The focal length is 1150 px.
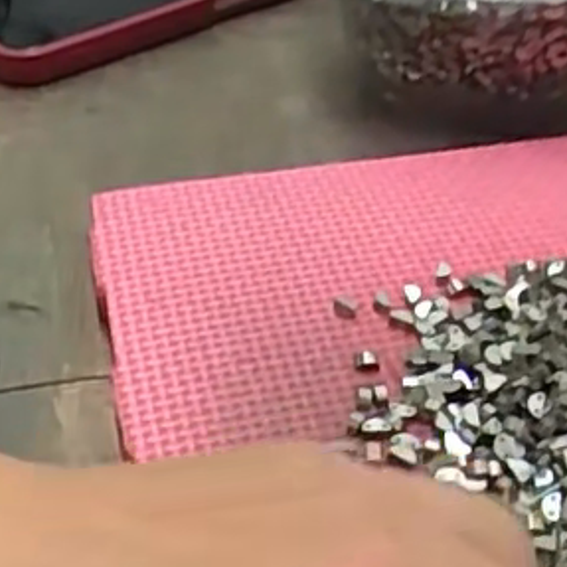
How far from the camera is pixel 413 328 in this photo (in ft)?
0.95

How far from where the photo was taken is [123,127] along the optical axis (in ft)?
1.32

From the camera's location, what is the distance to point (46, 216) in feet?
1.16

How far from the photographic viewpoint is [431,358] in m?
0.28

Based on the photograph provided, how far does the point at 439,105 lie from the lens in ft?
1.27

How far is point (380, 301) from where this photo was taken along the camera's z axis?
0.29 meters

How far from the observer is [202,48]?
446 mm

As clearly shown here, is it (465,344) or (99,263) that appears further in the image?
(99,263)

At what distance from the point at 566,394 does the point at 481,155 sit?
0.12m

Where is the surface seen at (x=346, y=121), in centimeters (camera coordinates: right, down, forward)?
(2.3, -5.8, 41.5)

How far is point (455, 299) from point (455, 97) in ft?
0.36

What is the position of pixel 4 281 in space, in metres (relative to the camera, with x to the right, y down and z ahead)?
(-0.080, -0.001, 0.330)

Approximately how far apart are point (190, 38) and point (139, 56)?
0.03 m

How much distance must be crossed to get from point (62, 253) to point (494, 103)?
0.15 meters

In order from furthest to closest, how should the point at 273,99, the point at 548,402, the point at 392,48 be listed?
1. the point at 273,99
2. the point at 392,48
3. the point at 548,402

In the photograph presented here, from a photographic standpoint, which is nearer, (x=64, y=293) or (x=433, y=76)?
(x=64, y=293)

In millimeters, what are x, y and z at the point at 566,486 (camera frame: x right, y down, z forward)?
(60, 43, 241)

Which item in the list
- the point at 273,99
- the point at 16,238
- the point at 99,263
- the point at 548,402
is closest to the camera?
the point at 548,402

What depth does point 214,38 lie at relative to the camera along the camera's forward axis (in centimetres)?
45.2

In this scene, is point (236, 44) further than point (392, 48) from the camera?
Yes

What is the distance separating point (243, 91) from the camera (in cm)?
42.7

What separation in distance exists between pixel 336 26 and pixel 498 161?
0.13 metres

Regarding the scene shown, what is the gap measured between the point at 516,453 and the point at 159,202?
0.14 m
